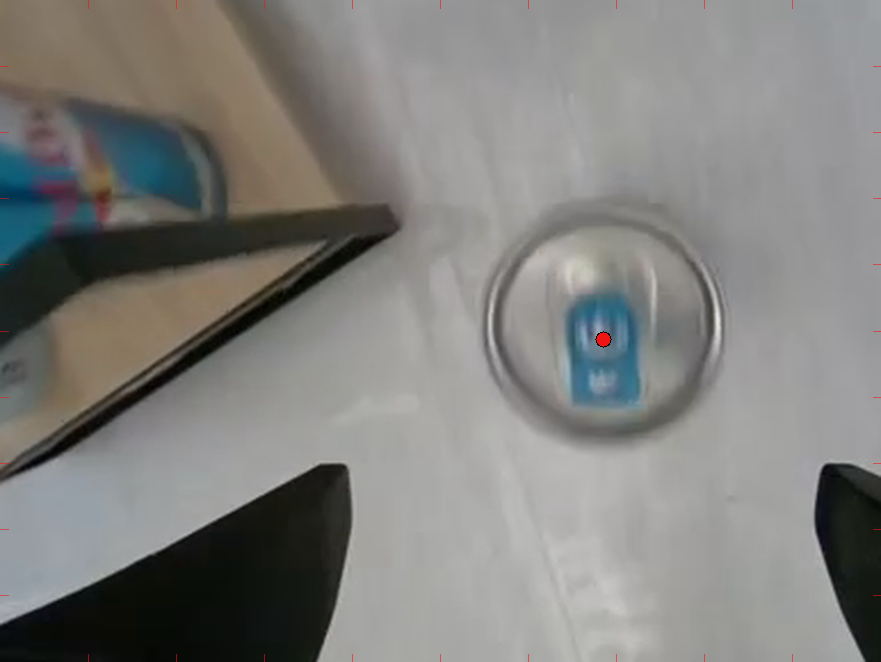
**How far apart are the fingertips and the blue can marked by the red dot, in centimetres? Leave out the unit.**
18.3

